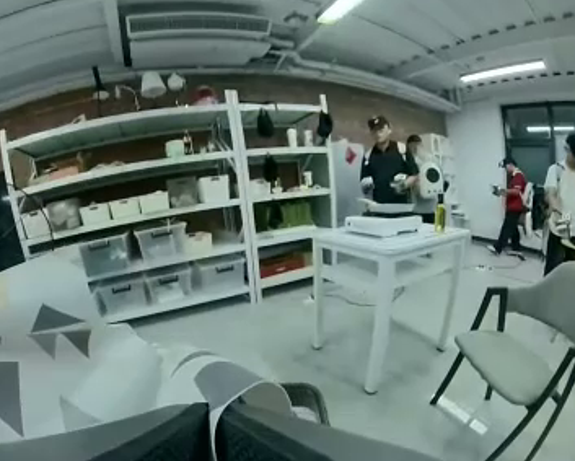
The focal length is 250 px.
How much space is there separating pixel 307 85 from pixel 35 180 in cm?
331.7

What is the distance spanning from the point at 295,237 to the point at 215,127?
1456mm

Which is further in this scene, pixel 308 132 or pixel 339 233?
pixel 308 132

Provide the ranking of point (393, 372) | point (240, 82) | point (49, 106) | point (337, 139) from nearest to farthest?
1. point (393, 372)
2. point (49, 106)
3. point (240, 82)
4. point (337, 139)

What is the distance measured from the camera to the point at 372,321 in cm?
194.2

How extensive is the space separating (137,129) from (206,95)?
2.367 ft

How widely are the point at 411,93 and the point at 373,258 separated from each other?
13.498 ft

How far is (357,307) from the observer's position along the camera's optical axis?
7.219 feet

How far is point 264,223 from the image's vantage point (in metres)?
2.621

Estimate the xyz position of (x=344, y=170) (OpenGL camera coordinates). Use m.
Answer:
(0.635, 0.666, -2.899)

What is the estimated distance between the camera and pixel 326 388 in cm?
123.8

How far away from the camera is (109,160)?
218.4 centimetres

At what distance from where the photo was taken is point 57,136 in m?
1.516

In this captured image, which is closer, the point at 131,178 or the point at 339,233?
the point at 339,233

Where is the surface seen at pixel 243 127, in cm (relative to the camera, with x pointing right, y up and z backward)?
(-43.5, 113.9, -273.0)

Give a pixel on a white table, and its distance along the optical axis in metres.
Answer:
[388,258], 1.044 metres

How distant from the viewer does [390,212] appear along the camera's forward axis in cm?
151.5

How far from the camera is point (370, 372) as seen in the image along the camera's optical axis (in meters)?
1.160
